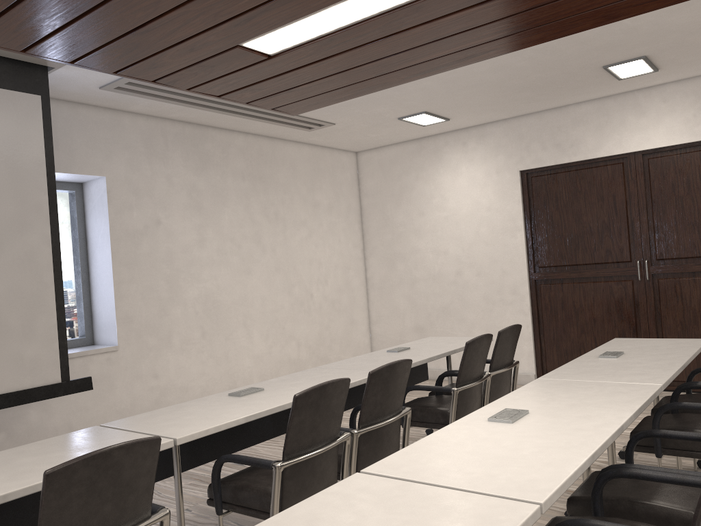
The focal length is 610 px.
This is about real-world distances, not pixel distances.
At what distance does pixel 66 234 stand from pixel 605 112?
17.1ft

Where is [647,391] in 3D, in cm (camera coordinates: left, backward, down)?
(-129, -262, 55)

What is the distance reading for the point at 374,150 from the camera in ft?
25.5

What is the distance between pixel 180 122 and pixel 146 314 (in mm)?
1835

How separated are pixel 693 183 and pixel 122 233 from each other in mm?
5183

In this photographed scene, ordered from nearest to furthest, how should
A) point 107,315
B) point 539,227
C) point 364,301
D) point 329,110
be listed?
1. point 107,315
2. point 329,110
3. point 539,227
4. point 364,301

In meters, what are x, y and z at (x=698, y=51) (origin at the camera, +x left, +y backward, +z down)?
(-2.78, -4.85, -1.69)

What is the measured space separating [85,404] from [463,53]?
3868 mm

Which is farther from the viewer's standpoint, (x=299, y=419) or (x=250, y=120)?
(x=250, y=120)

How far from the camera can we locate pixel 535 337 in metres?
6.62

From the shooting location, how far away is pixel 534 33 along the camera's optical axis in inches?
114

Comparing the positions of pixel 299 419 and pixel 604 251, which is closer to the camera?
pixel 299 419

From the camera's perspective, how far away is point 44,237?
4025 mm

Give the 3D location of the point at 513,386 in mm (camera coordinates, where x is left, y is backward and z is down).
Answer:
(-1199, -4457, 905)

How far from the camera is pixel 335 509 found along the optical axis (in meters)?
1.59

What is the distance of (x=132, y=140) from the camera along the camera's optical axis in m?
5.32

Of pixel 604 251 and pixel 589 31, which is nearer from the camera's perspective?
pixel 589 31

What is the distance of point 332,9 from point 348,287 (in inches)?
208

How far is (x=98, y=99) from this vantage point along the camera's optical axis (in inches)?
193

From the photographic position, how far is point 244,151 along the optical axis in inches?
251

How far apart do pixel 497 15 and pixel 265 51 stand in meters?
1.08

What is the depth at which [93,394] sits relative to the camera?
4.88 metres

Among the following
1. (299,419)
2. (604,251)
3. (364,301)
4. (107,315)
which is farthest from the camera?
(364,301)
